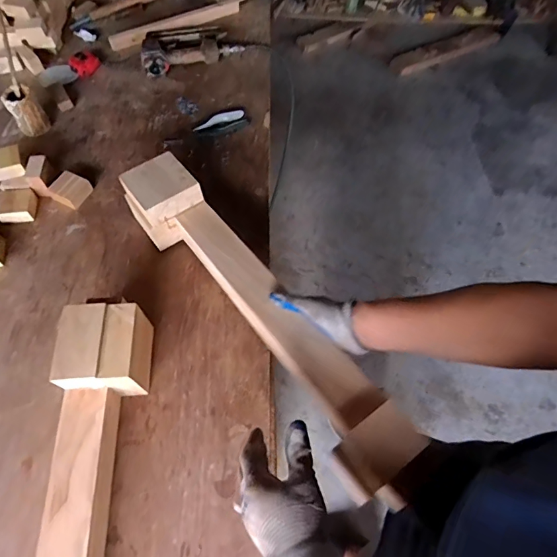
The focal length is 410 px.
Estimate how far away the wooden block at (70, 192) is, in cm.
86.3
